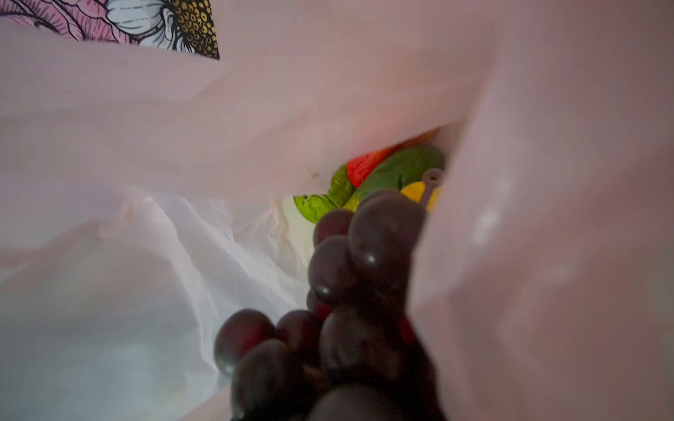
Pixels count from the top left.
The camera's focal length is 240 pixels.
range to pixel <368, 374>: 6.5 cm
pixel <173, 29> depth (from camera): 31.8 cm
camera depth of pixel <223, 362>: 8.0 cm
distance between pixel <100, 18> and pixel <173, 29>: 7.4 cm
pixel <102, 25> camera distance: 28.6 cm
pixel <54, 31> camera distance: 27.1 cm
